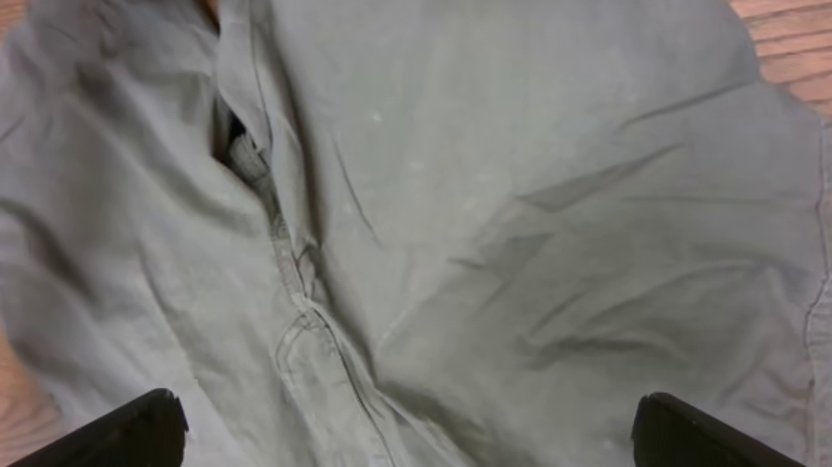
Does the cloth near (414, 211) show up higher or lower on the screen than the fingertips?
Higher.
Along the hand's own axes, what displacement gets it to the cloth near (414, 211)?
Right 0.002 m; down 0.030 m; forward 0.189 m.
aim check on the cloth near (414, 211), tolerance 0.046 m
Yes.
